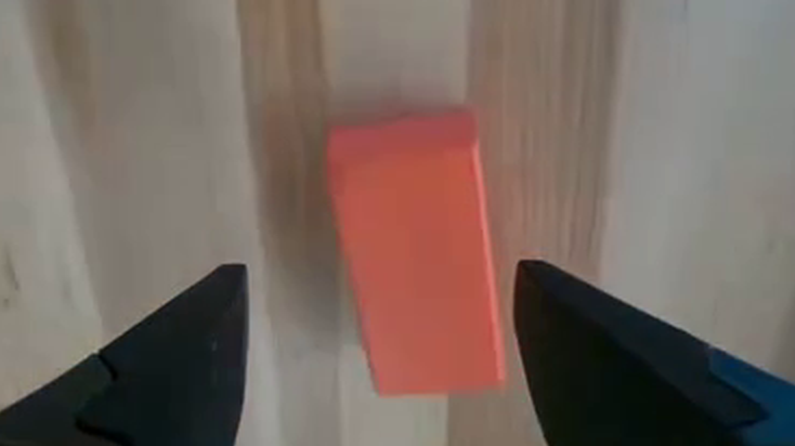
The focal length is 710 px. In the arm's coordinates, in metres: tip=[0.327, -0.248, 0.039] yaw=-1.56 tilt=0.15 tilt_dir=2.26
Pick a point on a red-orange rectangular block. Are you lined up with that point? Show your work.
Red-orange rectangular block: pixel (403, 161)
Going straight down, the gripper lands at: (395, 203)
Error right in the picture ≈ 0.001 m
Error up in the picture ≈ 0.009 m
Picture right, in the arm's axes = (cos(yaw), sin(yaw)) = (cos(-1.56), sin(-1.56)) = (0.011, -1.000)
Picture up, in the arm's axes = (-sin(yaw), cos(yaw)) = (1.000, 0.011)
Move = error right × picture right + error up × picture up = 0.001 × (0.011, -1.000) + 0.009 × (1.000, 0.011) = (0.009, -0.001) m
Target = tip + move = (0.327, -0.248) + (0.009, -0.001) = (0.336, -0.249) m
Distance to move = √(0.009² + (-0.001)²) = 0.009 m
Lined up (within 0.02 m)? 0.009 < 0.02, so yes
